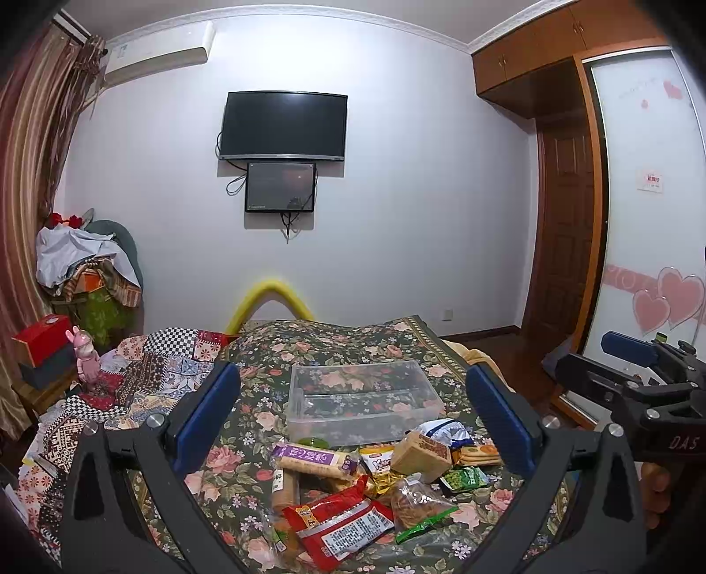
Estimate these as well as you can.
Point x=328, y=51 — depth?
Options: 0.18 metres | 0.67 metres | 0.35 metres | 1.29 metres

1.29 metres

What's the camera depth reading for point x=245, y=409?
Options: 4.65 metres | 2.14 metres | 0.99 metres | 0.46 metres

0.46 metres

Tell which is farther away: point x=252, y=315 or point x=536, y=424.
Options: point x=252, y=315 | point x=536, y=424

point x=252, y=315

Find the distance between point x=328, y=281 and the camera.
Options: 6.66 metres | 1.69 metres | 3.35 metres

1.69 metres

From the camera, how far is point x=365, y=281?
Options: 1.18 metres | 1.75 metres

1.75 metres

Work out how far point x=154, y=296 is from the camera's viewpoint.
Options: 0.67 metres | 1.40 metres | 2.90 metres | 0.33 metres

1.40 metres

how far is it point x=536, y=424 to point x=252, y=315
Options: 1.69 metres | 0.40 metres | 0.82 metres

1.69 metres

